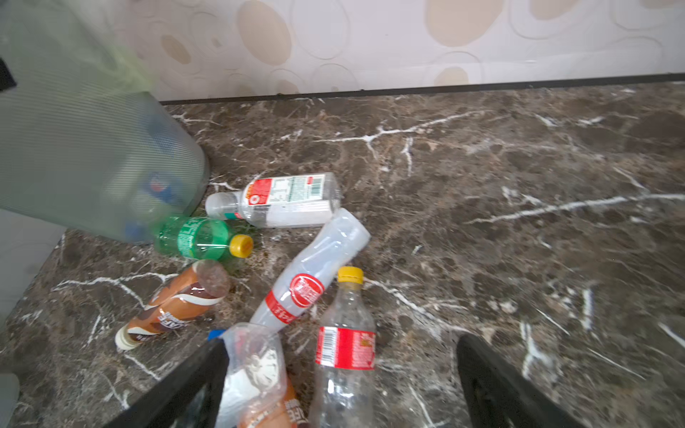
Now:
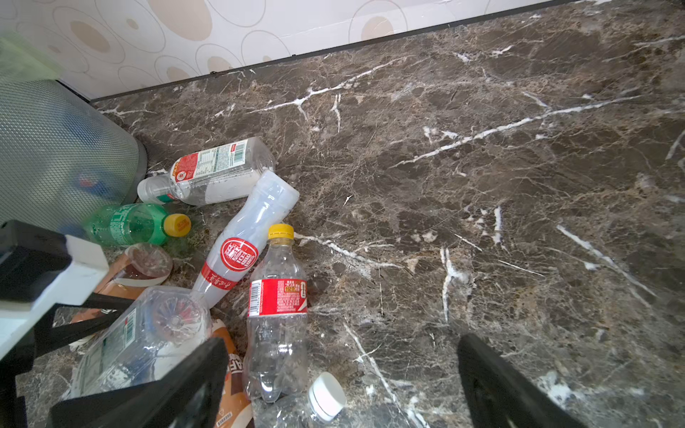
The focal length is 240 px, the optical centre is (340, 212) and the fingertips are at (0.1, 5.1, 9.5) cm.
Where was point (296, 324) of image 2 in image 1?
[365, 379]
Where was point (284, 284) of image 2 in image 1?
[360, 336]
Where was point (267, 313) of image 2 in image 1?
[342, 367]
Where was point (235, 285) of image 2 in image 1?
[294, 319]
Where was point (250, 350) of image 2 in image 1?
[320, 401]
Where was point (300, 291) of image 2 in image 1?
[372, 345]
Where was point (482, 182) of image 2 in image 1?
[569, 258]
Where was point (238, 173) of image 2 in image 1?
[313, 207]
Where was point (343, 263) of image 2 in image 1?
[410, 317]
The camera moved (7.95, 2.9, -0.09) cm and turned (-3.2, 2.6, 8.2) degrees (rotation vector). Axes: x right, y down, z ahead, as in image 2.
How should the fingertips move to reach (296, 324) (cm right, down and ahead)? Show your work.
In image 1: (365, 379)
Lens distortion: small
Without the rotation = (365, 379) rotated by (3.2, -2.6, -8.2) degrees = (375, 355)
Disparity in x = 375 − 296 = 79 px
Pixels from centre = 375 − 340 = 35 px
Depth = (focal length × move right − pixels from centre × move ahead) / disparity = (240 × 7.95 − 35 × (-0.09)) / 79 = (1908 − (-3.15)) / 79 = 1911.15 / 79 = 24.2 cm
Right of the camera ≈ -4.5 cm
Down from the camera ≈ 10.5 cm
Offset = (right, down, depth) − fingertips = (-4.5, 10.5, 24.2) − (0.1, 5.1, 9.5) = (-4.6, 5.4, 14.7) cm
If I closed now, would that point be between the fingertips? no
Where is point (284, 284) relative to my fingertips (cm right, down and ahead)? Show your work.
In image 1: (360, 336)
Lens distortion: small
Without the rotation = (360, 336) rotated by (3.2, -2.6, -8.2) degrees = (365, 316)
Disparity in x = 365 − 284 = 81 px
Pixels from centre = 365 − 340 = 25 px
Depth = (focal length × move right − pixels from centre × move ahead) / disparity = (240 × 7.95 − 25 × (-0.09)) / 81 = (1908 − (-2.25)) / 81 = 1910.25 / 81 = 23.6 cm
Right of the camera ≈ -5.5 cm
Down from the camera ≈ 6.6 cm
Offset = (right, down, depth) − fingertips = (-5.5, 6.6, 23.6) − (0.1, 5.1, 9.5) = (-5.6, 1.5, 14.1) cm
If I closed now, would that point be between the fingertips? no
